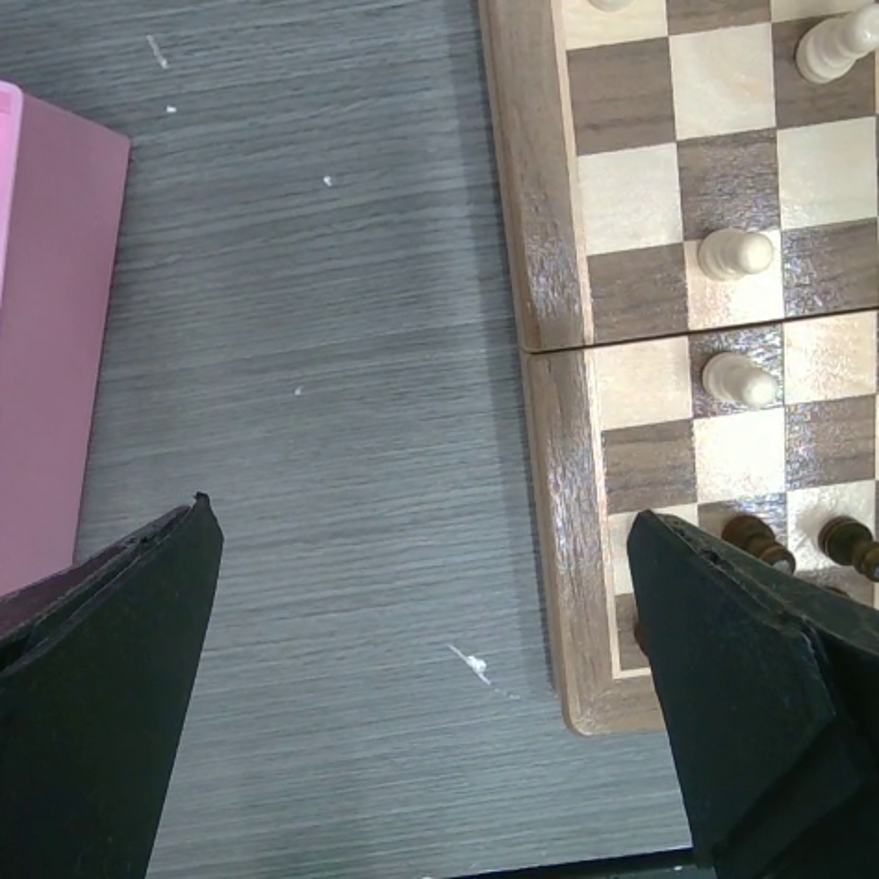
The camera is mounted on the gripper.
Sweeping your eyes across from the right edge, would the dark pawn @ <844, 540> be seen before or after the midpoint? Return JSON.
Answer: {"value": "before"}
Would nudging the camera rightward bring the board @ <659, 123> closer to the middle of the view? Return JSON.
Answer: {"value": "yes"}
